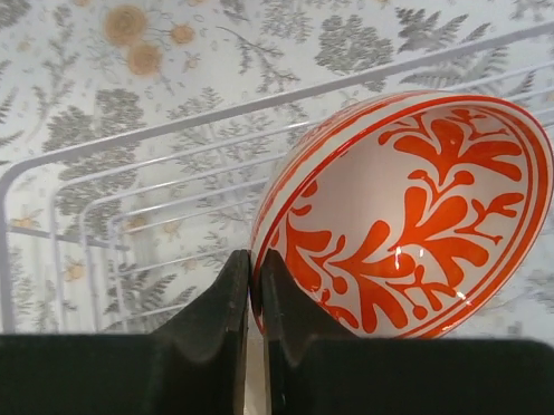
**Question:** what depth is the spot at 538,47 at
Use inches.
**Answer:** 13.0 inches

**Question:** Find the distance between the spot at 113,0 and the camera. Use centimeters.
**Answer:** 38.0 centimeters

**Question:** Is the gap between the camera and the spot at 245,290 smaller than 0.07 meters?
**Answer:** No

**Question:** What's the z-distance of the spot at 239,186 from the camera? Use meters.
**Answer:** 0.332 meters

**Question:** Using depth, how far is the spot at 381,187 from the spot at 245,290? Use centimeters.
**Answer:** 8.6 centimeters

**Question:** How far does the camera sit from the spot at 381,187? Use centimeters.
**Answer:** 17.2 centimeters

